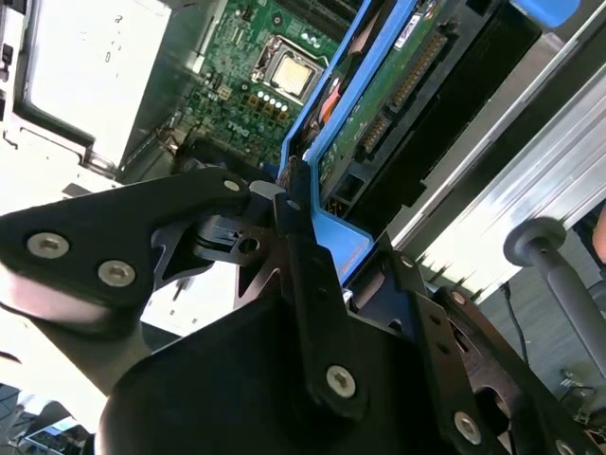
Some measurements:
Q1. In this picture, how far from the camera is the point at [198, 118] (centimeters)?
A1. 42.3 centimetres

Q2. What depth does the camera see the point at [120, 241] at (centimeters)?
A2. 7.6 centimetres

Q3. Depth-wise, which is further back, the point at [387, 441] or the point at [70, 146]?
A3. the point at [70, 146]

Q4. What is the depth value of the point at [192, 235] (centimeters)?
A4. 10.5 centimetres

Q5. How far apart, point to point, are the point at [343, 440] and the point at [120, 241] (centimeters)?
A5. 5.6 centimetres

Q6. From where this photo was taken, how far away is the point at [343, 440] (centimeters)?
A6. 6.3 centimetres

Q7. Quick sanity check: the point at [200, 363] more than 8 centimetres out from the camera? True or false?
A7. false

